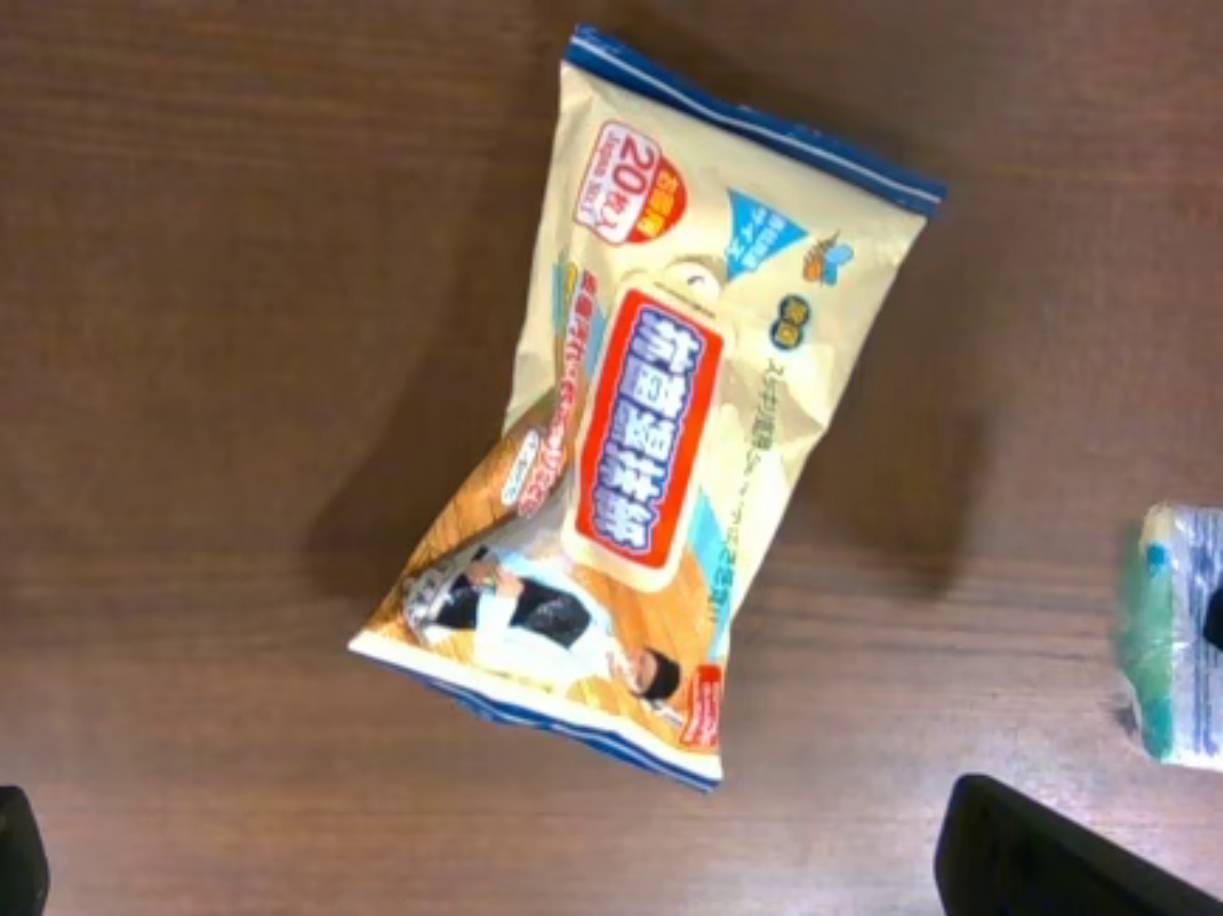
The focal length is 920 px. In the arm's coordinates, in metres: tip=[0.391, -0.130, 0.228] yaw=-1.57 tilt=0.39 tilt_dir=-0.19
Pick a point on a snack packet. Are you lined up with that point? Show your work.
Snack packet: at (731, 229)
Spot straight below the gripper: (448, 571)
Offset right in the picture ≈ 0.093 m
Offset up in the picture ≈ 0.113 m
Picture right, in the arm's axes = (cos(yaw), sin(yaw)) = (cos(-1.57), sin(-1.57)) = (0.001, -1.000)
Picture up, in the arm's axes = (-sin(yaw), cos(yaw)) = (1.000, 0.001)
Move = offset right × picture right + offset up × picture up = 0.093 × (0.001, -1.000) + 0.113 × (1.000, 0.001) = (0.113, -0.093) m
New position = tip + move = (0.391, -0.130) + (0.113, -0.093) = (0.504, -0.223) m
Distance to move = √(0.113² + (-0.093)²) = 0.146 m
Lined up (within 0.02 m)? 0.146 ≥ 0.02, so no
